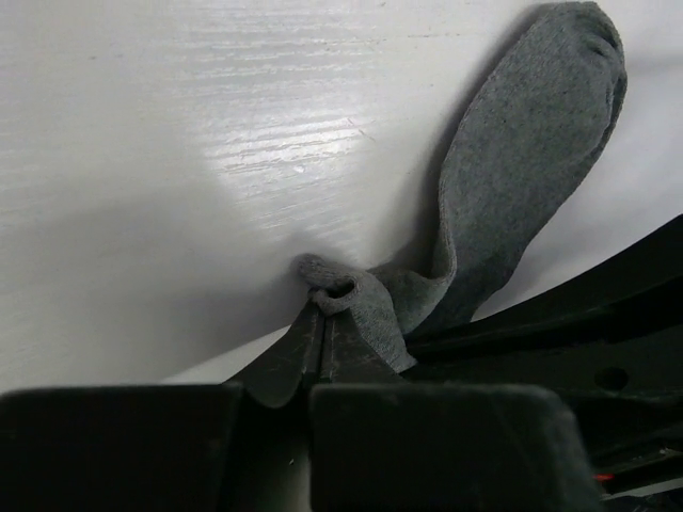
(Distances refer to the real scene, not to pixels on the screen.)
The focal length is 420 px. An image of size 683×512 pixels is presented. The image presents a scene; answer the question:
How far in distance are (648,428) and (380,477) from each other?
0.437 ft

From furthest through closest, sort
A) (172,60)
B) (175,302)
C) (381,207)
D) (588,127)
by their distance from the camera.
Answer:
(588,127)
(381,207)
(175,302)
(172,60)

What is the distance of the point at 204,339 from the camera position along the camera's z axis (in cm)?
13.2

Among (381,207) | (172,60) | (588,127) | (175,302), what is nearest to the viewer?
(172,60)

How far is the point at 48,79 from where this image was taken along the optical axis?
8.2cm

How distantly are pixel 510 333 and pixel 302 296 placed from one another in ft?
0.262

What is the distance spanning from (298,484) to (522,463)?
4.9 centimetres

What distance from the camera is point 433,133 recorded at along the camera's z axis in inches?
5.47

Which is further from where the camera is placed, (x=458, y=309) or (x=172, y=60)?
(x=458, y=309)

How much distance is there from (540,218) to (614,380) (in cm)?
8.8

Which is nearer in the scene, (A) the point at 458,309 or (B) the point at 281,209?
(B) the point at 281,209

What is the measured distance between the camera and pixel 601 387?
121 mm

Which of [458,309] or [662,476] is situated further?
[458,309]

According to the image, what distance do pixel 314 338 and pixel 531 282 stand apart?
160mm

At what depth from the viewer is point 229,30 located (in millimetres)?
93

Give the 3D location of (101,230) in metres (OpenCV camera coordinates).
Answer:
(-0.059, -0.008, 0.101)

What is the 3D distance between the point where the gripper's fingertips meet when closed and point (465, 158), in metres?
0.073

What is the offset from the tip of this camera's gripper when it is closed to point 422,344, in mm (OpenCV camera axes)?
(37, 17, 19)

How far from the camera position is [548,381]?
0.421 feet

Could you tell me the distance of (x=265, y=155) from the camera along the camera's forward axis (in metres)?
0.113

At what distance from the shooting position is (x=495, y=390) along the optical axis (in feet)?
0.111

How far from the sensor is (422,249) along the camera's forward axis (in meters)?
0.165

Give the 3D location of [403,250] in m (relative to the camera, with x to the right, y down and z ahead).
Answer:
(0.023, -0.005, 0.160)

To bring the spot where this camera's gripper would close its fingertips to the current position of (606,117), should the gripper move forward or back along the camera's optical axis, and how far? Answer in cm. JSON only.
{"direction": "forward", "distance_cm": 1.9}

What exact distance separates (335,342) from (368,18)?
0.084 m

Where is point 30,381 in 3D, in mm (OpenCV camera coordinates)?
(-84, 32, 110)

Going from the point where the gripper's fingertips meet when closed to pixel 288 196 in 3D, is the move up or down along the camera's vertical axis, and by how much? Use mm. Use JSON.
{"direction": "up", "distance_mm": 35}
